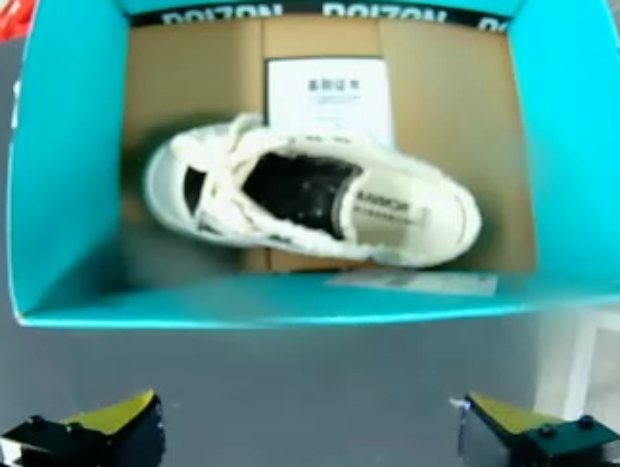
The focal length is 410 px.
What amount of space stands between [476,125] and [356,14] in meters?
0.153

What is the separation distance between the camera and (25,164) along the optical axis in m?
0.206

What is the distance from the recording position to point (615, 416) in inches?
13.48

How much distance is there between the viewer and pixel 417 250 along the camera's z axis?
30.7 cm

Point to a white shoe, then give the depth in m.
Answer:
[310, 193], 0.301 m

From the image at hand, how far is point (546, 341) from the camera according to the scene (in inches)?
13.47

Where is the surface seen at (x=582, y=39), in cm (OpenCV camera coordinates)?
(20.4, -15.1, 23.2)

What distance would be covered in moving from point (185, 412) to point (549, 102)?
0.428 meters

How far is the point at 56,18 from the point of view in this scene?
221 mm

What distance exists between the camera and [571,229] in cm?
28.2

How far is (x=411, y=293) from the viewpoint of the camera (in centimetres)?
23.3

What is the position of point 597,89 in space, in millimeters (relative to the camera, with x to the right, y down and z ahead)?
(205, -108, 226)

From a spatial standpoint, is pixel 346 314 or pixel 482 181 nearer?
pixel 346 314

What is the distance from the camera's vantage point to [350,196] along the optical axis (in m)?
0.292

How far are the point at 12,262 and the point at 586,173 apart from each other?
39.1 cm

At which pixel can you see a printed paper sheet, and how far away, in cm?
[327, 95], 35.0 cm

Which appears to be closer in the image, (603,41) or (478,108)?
(603,41)

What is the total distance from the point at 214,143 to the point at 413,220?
0.519 ft
